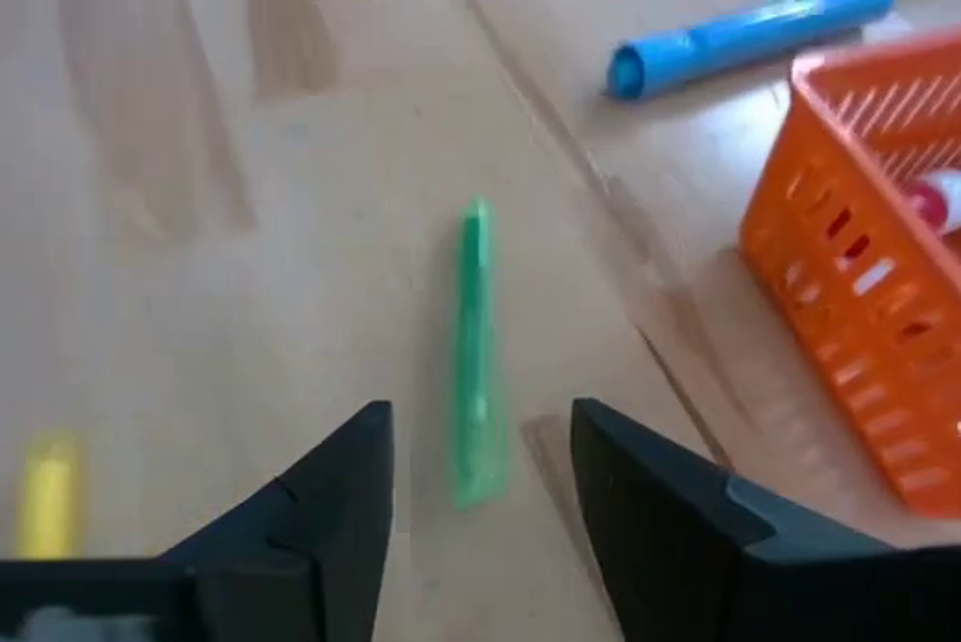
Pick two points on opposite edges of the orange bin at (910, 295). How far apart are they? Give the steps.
True size ≈ 10.6 cm
Opposite edges: (886, 43), (886, 478)
Size in the image = 478 - 43 = 435 px
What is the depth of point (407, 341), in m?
0.161
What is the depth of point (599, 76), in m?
0.211
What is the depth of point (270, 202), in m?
0.179
